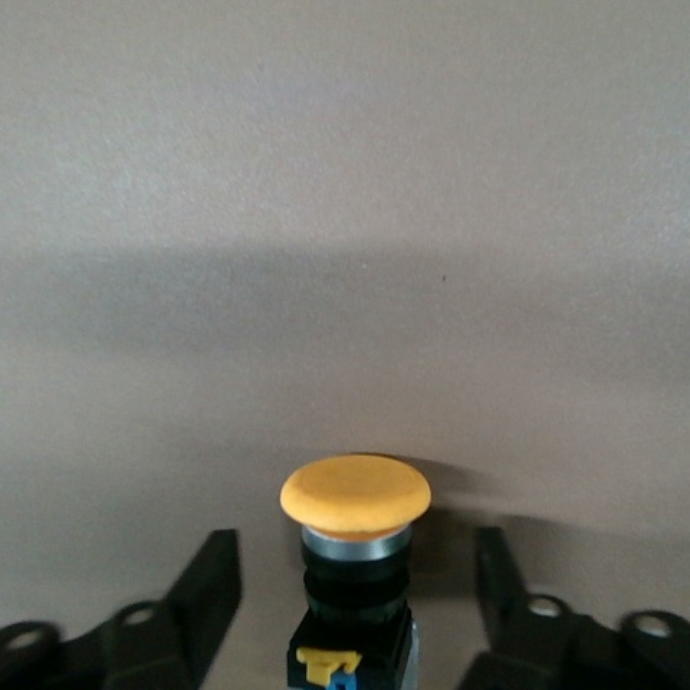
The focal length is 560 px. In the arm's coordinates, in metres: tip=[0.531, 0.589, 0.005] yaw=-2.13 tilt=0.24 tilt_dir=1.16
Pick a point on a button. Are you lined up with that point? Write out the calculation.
Button: pixel (355, 495)
Going straight down, the gripper lands at: (357, 549)
Offset right in the picture ≈ 0.006 m
Offset up in the picture ≈ 0.026 m
Picture right, in the arm's axes = (cos(yaw), sin(yaw)) = (cos(-2.13), sin(-2.13)) = (-0.531, -0.848)
Picture up, in the arm's axes = (-sin(yaw), cos(yaw)) = (0.848, -0.531)
Move = offset right × picture right + offset up × picture up = 0.006 × (-0.531, -0.848) + 0.026 × (0.848, -0.531) = (0.019, -0.019) m
Goal = tip + move = (0.531, 0.589) + (0.019, -0.019) = (0.550, 0.570) m
Distance to move = √(0.019² + (-0.019)²) = 0.027 m
Lined up (within 0.02 m)? 0.027 ≥ 0.02, so no
